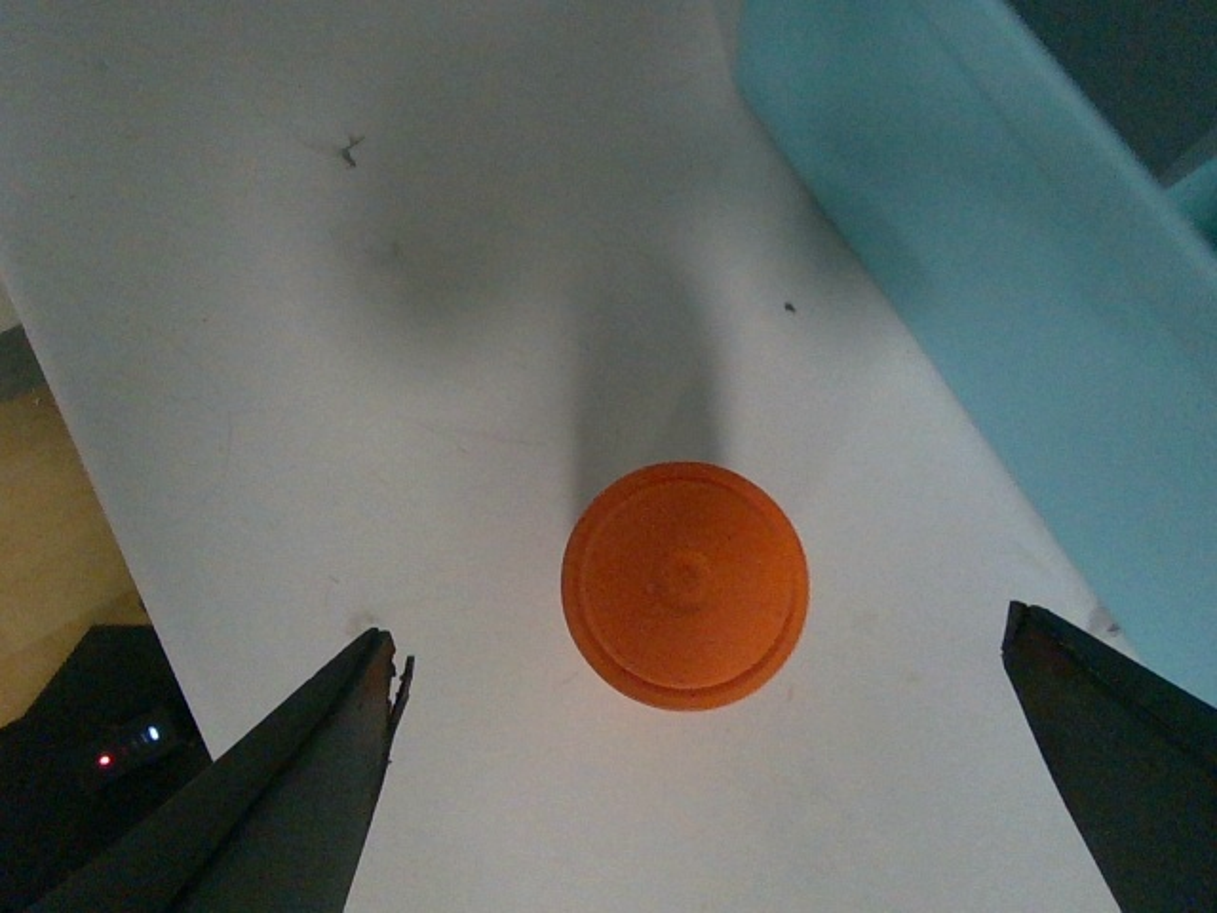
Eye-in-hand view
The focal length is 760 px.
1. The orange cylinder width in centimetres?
About 4.3 cm.
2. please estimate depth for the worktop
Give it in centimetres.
About 23.1 cm.
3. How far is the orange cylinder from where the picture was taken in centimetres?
About 13.2 cm.
